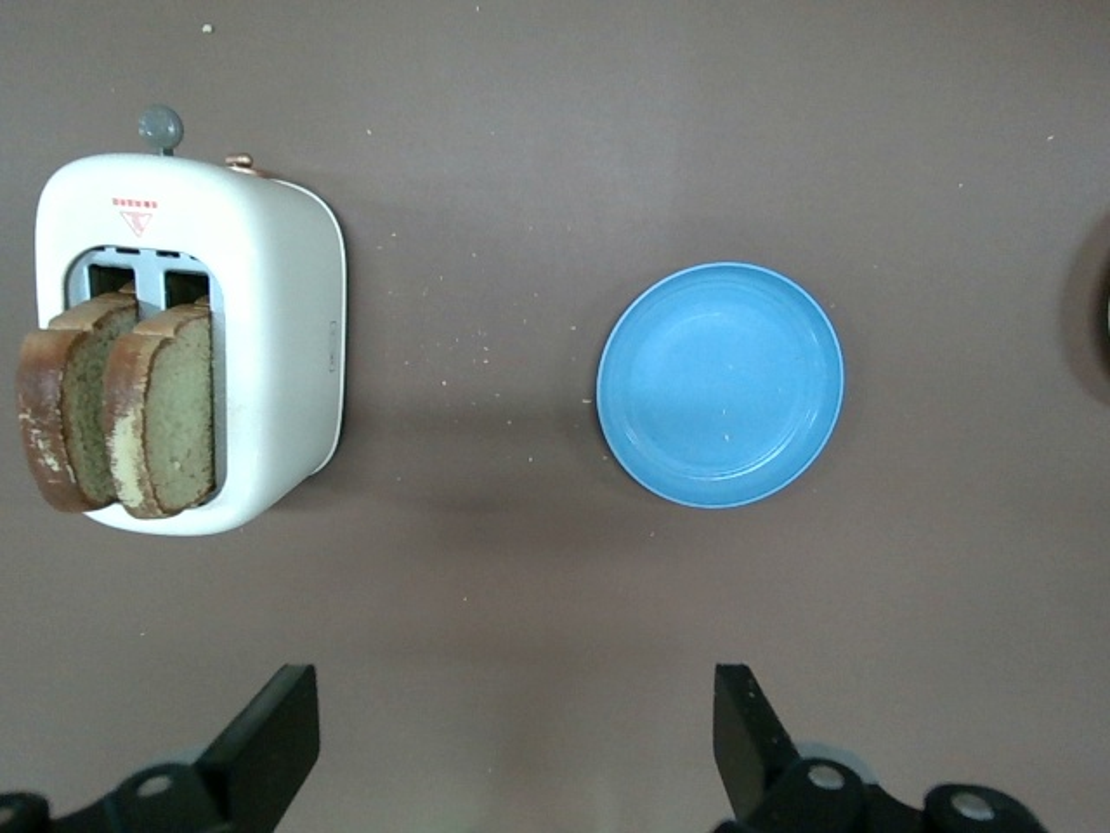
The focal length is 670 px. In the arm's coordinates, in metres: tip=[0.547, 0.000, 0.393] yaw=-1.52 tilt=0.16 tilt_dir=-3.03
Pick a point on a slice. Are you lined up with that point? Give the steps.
Slice: pixel (63, 356)
Spot straight below the gripper: (542, 378)
Offset right in the image ≈ -0.224 m
Offset up in the image ≈ 0.057 m
Image right, in the arm's axes = (cos(yaw), sin(yaw)) = (cos(-1.52), sin(-1.52)) = (0.051, -0.999)
Image up, in the arm's axes = (-sin(yaw), cos(yaw)) = (0.999, 0.051)
Move = offset right × image right + offset up × image up = -0.224 × (0.051, -0.999) + 0.057 × (0.999, 0.051) = (0.046, 0.227) m
New position = tip + move = (0.547, 0.000) + (0.046, 0.227) = (0.593, 0.227) m
Length of the move = √(0.046² + 0.227²) = 0.232 m
Lined up (within 0.02 m)? 0.232 ≥ 0.02, so no
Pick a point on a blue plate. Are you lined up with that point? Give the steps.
Blue plate: pixel (722, 363)
Spot straight below the gripper: (542, 378)
Offset right in the image ≈ 0.146 m
Offset up in the image ≈ 0.010 m
Image right, in the arm's axes = (cos(yaw), sin(yaw)) = (cos(-1.52), sin(-1.52)) = (0.051, -0.999)
Image up, in the arm's axes = (-sin(yaw), cos(yaw)) = (0.999, 0.051)
Move = offset right × image right + offset up × image up = 0.146 × (0.051, -0.999) + 0.010 × (0.999, 0.051) = (0.017, -0.145) m
New position = tip + move = (0.547, 0.000) + (0.017, -0.145) = (0.564, -0.145) m
Length of the move = √(0.017² + (-0.145)²) = 0.146 m
Lined up (within 0.02 m)? 0.146 ≥ 0.02, so no
